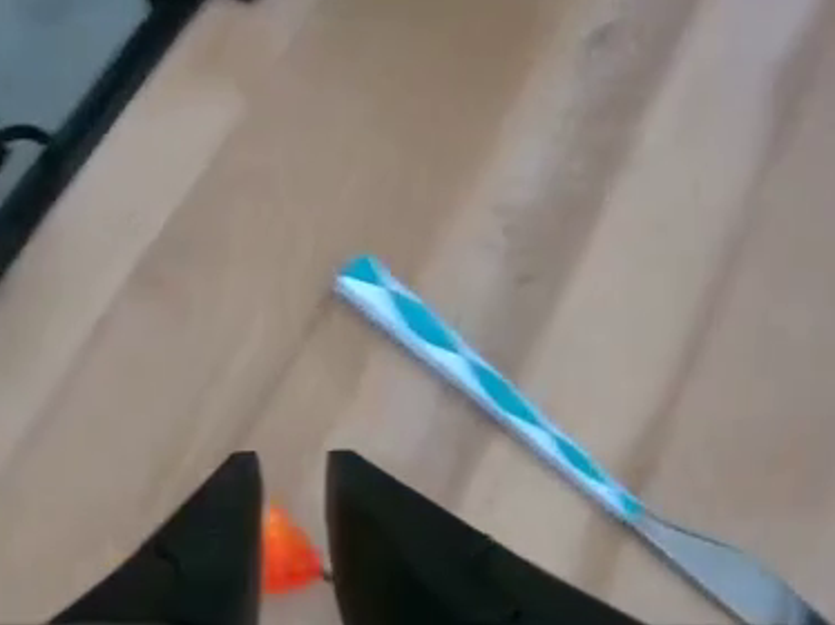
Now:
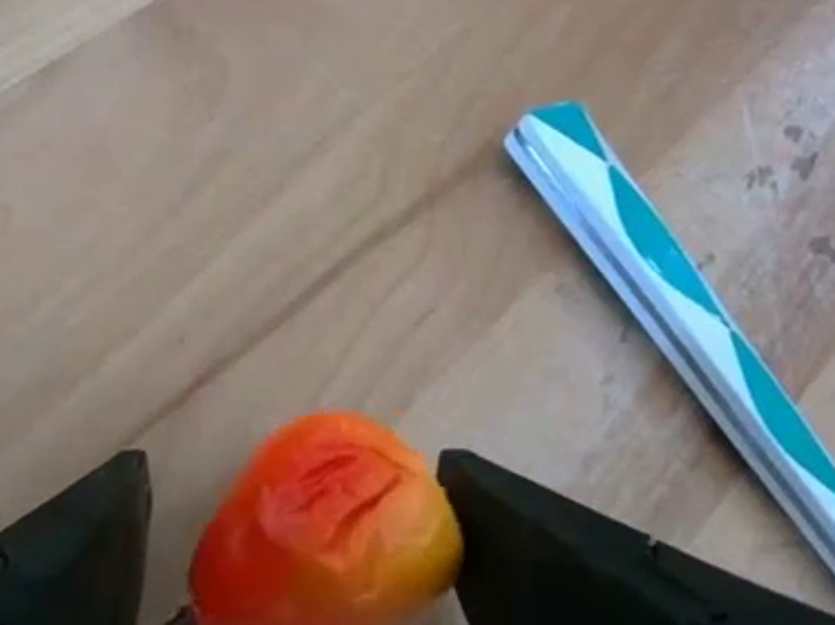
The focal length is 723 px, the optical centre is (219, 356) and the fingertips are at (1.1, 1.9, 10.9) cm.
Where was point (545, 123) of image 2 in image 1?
[348, 279]
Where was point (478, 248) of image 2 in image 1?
[338, 351]
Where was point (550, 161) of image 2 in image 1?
[356, 298]
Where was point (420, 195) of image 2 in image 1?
[301, 332]
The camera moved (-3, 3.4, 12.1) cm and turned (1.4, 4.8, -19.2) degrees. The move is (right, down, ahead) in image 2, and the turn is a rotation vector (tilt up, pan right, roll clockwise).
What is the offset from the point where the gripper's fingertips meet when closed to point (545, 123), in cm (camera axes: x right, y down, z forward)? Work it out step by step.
In image 1: (348, 279)
Lens distortion: small
Without the rotation = (348, 279) rotated by (-1.4, -4.8, 19.2) degrees = (302, 333)
Shift in x = 302 - 545 = -243 px
Pixels from centre = 302 - 219 = 83 px
Depth = (focal length * move right - pixels from centre * move ahead) / shift = (723 * (-3) - 83 * 12.1) / (-243) = (-2169 - 1004.3) / (-243) = -3173.3 / (-243) = 13.1 cm
Right of the camera = (x - centre x) * depth / focal length = (545 - 219) * 13.1 / 723 = 5.9 cm
Down from the camera = (y - centre y) * depth / focal length = (123 - 356) * 13.1 / 723 = -4.2 cm
From the fingertips = (right, down, depth) - fingertips = (5.9, -4.2, 13.1) - (1.1, 1.9, 10.9) = (4.8, -6.1, 2.2) cm
Between the fingers? no
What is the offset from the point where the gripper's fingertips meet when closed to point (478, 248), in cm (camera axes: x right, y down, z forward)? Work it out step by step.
In image 1: (338, 351)
Lens distortion: small
Without the rotation = (338, 351) rotated by (-1.4, -4.8, 19.2) degrees = (270, 397)
Shift in x = 270 - 478 = -208 px
Pixels from centre = 270 - 219 = 51 px
Depth = (focal length * move right - pixels from centre * move ahead) / shift = (723 * (-3) - 51 * 12.1) / (-208) = (-2169 - 617.1) / (-208) = -2786.1 / (-208) = 13.4 cm
Right of the camera = (x - centre x) * depth / focal length = (478 - 219) * 13.4 / 723 = 4.8 cm
Down from the camera = (y - centre y) * depth / focal length = (248 - 356) * 13.4 / 723 = -2.0 cm
From the fingertips = (right, down, depth) - fingertips = (4.8, -2.0, 13.4) - (1.1, 1.9, 10.9) = (3.7, -3.9, 2.5) cm
Between the fingers? no
